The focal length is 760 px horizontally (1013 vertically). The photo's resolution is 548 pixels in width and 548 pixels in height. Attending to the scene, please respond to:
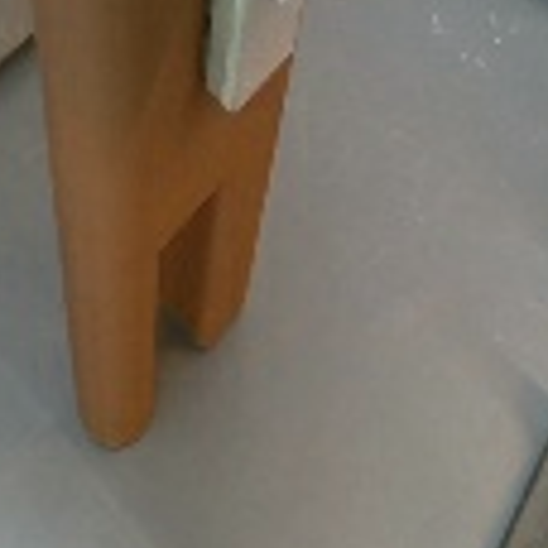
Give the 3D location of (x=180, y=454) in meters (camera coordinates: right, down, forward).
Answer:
(-0.029, 0.041, 0.236)

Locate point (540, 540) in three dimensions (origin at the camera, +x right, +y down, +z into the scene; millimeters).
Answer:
(74, 56, 237)

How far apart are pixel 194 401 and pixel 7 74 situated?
4.84 inches

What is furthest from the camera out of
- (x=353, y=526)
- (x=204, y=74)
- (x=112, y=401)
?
(x=353, y=526)

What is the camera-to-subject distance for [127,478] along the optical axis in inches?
9.06

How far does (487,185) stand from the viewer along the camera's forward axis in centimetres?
29.3

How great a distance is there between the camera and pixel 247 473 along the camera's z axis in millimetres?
237

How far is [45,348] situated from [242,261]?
67 mm

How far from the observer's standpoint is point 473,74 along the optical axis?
313 millimetres

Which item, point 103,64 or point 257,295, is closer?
point 103,64

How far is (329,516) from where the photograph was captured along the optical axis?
0.237 meters

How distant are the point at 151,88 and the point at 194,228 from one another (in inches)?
3.10

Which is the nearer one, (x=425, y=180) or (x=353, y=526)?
(x=353, y=526)

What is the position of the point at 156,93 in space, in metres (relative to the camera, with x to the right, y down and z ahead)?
(-0.023, -0.026, 0.145)

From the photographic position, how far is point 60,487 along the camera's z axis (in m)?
0.225

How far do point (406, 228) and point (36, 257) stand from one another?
0.430 feet

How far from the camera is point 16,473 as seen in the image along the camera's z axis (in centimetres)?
22.4

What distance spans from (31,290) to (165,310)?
4.6cm

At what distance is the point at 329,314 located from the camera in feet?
0.860

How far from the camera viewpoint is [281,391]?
0.249m

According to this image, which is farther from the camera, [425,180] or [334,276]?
[425,180]

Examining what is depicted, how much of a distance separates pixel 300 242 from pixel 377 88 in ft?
0.212

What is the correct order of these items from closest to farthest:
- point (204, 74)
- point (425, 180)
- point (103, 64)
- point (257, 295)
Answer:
point (103, 64), point (204, 74), point (257, 295), point (425, 180)
